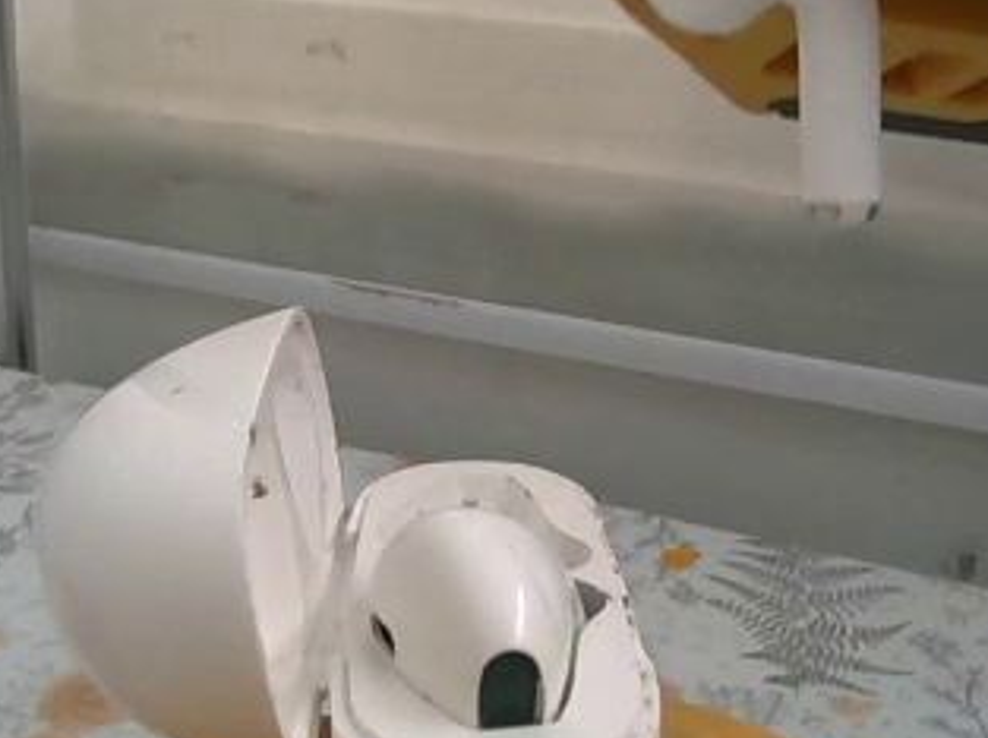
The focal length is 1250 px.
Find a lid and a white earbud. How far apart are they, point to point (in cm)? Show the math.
Lid: at (190, 493), depth ≈ 7.2 cm
White earbud: at (471, 597), depth ≈ 7.2 cm
Difference across the image ≈ 1.7 cm
Depth difference = 7.2 − 7.2 = 0.0 cm
Distance = √(difference across the image² + depth difference²) = √(1.7² + 0.0²) = 1.7 cm
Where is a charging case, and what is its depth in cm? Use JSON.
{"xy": [206, 556], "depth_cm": 7.1}
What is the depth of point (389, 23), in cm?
77.5
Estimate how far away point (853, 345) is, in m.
0.742
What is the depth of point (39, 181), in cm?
90.0
